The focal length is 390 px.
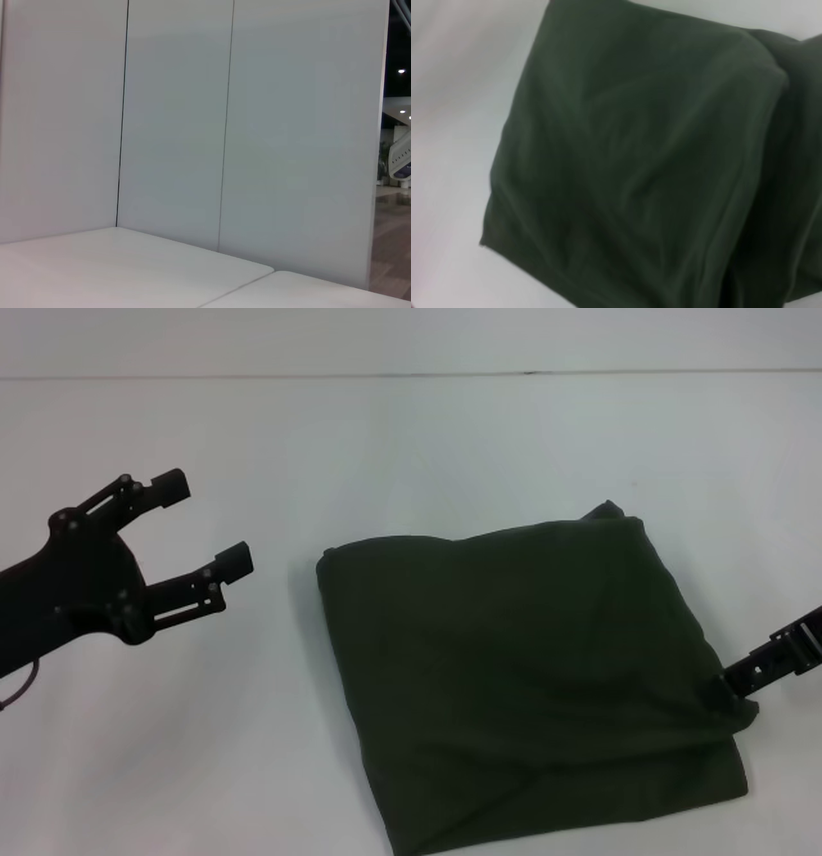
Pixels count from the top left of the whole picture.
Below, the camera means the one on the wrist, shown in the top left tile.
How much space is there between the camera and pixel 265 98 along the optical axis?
100.3 cm

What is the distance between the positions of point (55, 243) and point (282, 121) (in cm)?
68.2

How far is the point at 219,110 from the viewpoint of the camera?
108.0cm

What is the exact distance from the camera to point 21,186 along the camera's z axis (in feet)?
3.42

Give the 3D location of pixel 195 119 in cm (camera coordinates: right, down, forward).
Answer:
(-1.9, -10.8, 112.6)

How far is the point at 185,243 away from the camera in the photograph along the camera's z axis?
3.751ft

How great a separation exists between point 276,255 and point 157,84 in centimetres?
61.1

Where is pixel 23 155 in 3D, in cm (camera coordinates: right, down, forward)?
(-46.9, -0.5, 104.1)

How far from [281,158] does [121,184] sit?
0.57 m

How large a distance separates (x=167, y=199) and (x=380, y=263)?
9.787ft

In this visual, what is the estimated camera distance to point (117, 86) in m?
1.25

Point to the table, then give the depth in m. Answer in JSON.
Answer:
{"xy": [129, 270], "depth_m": 0.871}

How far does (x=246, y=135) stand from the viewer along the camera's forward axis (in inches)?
40.69

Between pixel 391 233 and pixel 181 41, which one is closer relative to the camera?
pixel 181 41

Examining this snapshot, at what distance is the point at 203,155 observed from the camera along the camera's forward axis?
43.75 inches

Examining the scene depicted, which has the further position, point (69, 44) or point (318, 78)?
point (69, 44)

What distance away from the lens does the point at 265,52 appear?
1003 millimetres

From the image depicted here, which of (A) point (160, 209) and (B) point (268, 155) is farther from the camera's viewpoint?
(A) point (160, 209)
